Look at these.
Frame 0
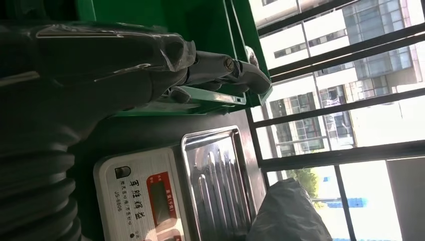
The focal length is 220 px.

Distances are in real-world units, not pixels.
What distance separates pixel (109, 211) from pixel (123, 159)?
55 mm.
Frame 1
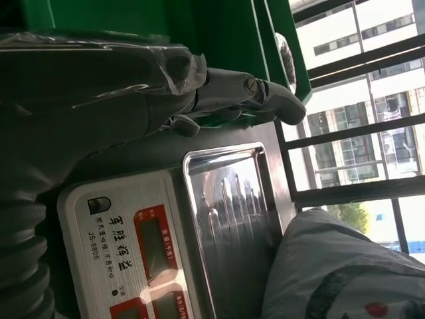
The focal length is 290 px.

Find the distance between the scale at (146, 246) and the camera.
238 mm.
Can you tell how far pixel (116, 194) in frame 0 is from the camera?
229 mm.
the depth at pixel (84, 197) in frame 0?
224 mm.
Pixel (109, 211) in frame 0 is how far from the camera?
224 mm.
